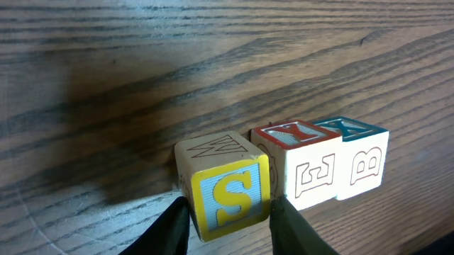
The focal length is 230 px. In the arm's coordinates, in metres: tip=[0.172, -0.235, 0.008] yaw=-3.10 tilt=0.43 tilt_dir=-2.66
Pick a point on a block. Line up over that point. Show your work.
Block: at (221, 163)
Where the gripper would land: (225, 209)
Gap right in the picture: about -0.004 m
Gap up in the picture: about 0.024 m
Picture right, in the arm's axes = (cos(yaw), sin(yaw)) = (cos(-3.10), sin(-3.10)) = (-0.999, -0.042)
Picture up, in the arm's axes = (-sin(yaw), cos(yaw)) = (0.042, -0.999)
Move = gap right * picture right + gap up * picture up = -0.004 * (-0.999, -0.042) + 0.024 * (0.042, -0.999) = (0.005, -0.024) m
New position = tip + move = (0.172, -0.235) + (0.005, -0.024) = (0.177, -0.259) m
Distance to move = sqrt(0.005^2 + (-0.024)^2) = 0.025 m
Already lined up (within 0.02 m)? 0.025 >= 0.02, so no
